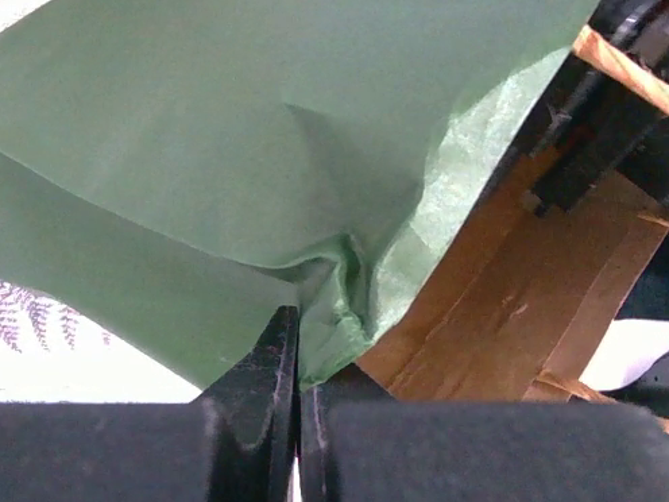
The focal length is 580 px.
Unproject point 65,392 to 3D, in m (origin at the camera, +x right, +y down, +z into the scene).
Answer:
(-0.138, 0.072, 0.292)

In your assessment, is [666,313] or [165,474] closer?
[165,474]

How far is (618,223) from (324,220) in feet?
0.43

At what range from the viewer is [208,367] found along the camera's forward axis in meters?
0.14

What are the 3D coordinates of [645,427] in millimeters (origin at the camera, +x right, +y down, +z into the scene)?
(18, 10, 34)

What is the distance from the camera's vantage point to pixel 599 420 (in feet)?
0.11

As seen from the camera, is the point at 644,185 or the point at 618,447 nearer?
the point at 618,447

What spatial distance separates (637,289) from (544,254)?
324mm

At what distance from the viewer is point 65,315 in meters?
0.30

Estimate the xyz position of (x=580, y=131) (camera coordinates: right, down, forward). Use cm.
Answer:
(7.5, -3.6, 17.8)

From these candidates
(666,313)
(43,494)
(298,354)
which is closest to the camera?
(43,494)

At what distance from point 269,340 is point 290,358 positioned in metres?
0.01

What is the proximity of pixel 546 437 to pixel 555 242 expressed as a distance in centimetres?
18.3

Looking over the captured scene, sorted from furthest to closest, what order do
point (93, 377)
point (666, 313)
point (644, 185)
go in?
point (666, 313) > point (93, 377) > point (644, 185)

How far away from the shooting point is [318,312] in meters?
0.11

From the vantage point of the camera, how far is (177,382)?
1.075ft

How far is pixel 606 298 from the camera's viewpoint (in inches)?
7.73

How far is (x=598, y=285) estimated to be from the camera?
195mm

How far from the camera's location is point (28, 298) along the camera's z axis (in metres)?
0.29

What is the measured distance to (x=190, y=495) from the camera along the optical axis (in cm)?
3.2

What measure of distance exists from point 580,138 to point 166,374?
0.25 meters

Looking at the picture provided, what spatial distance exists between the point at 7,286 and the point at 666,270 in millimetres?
467

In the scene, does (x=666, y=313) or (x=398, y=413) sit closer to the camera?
(x=398, y=413)
